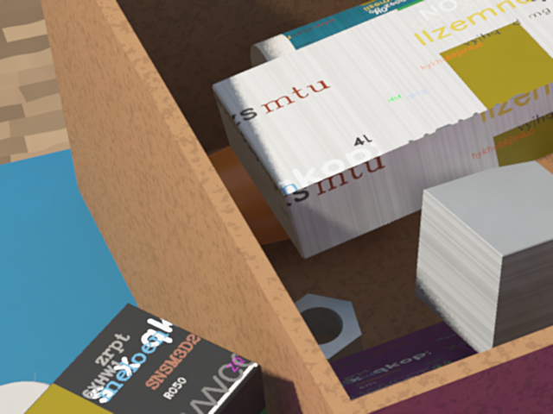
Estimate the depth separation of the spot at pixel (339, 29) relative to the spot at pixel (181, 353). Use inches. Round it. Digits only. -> 10
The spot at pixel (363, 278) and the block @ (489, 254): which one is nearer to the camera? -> block @ (489, 254)
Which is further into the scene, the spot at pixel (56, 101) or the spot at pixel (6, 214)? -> spot at pixel (56, 101)
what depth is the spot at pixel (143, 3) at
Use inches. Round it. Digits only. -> 41
